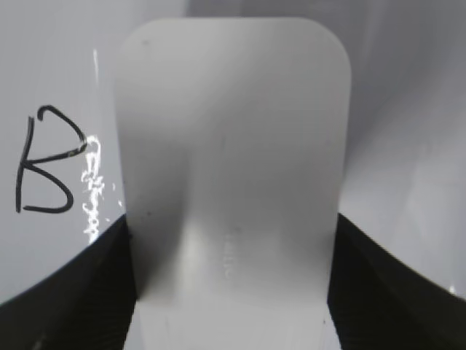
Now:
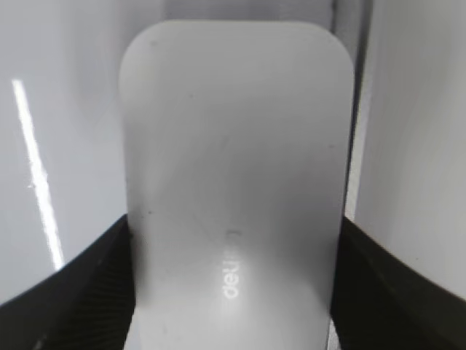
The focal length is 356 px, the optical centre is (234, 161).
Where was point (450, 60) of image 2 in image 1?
out of view
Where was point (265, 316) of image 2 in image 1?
out of view
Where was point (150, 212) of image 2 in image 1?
moved
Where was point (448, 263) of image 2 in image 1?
out of view
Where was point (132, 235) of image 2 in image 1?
on the gripper
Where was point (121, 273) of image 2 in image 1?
on the gripper
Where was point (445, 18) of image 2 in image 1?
out of view
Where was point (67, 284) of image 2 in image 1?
on the gripper
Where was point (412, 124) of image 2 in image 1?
out of view
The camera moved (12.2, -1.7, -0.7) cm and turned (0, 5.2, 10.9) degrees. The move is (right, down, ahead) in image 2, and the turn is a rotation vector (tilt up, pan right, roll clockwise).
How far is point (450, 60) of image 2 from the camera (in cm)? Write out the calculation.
In image 1: out of view, so can't triangulate
Depth ≈ 14.7 cm
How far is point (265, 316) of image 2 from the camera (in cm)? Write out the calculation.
In image 1: out of view, so can't triangulate
Depth ≈ 11.0 cm
